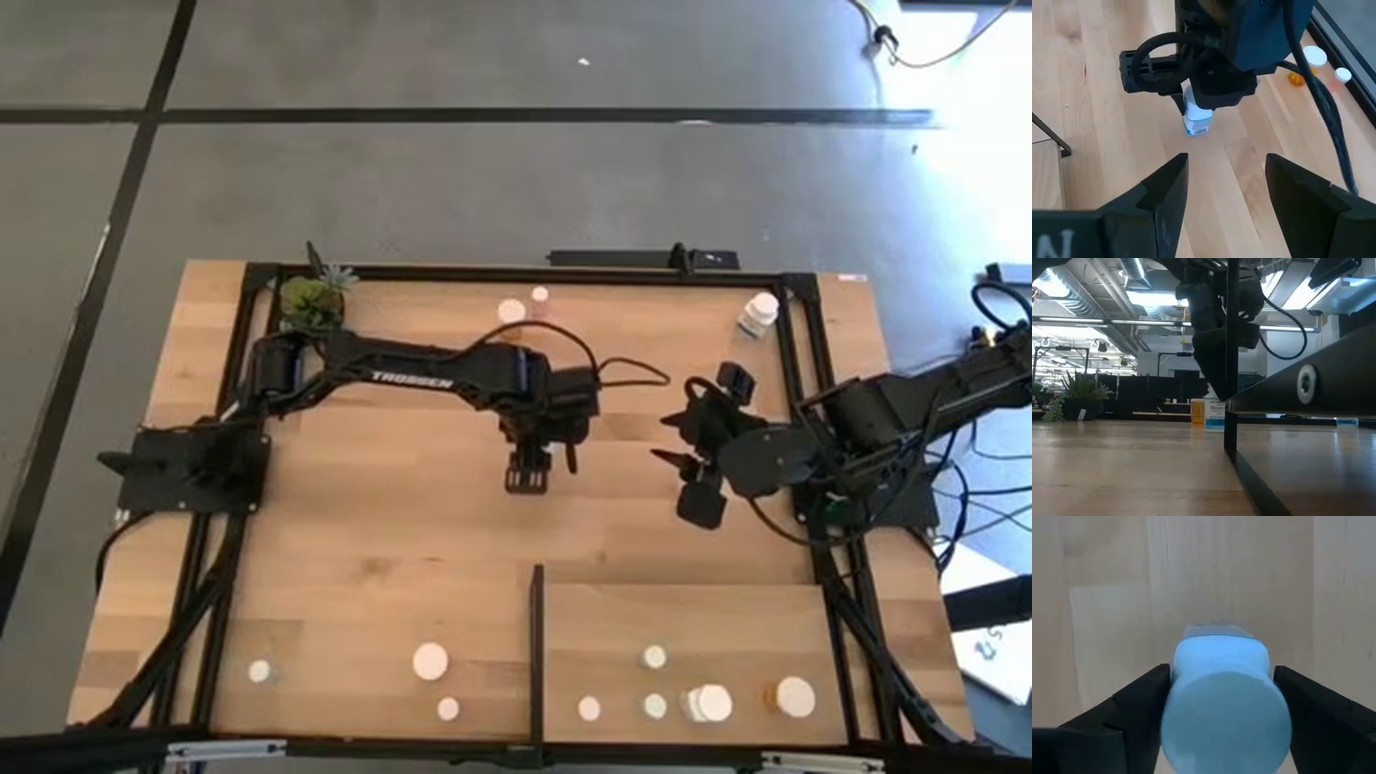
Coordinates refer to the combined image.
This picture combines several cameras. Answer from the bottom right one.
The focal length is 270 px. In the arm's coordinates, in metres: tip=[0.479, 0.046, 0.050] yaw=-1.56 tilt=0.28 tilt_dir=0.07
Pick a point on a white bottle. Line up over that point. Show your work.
White bottle: at (1223, 704)
Spot straight below the gripper: (1223, 678)
Gap right in the picture ≈ -0.002 m
Gap up in the picture ≈ 0.000 m
Picture right, in the arm's axes = (cos(yaw), sin(yaw)) = (cos(-1.56), sin(-1.56)) = (0.011, -1.000)
Picture up, in the arm's axes = (-sin(yaw), cos(yaw)) = (1.000, 0.011)
Move = gap right · picture right + gap up · picture up = -0.002 · (0.011, -1.000) + 0.000 · (1.000, 0.011) = (0.000, 0.002) m
Goal = tip + move = (0.479, 0.046) + (0.000, 0.002) = (0.479, 0.048) m
Length of the move = √(0.000² + 0.002²) = 0.002 m
Lined up before the move (within 0.02 m)? 0.002 < 0.02, so yes
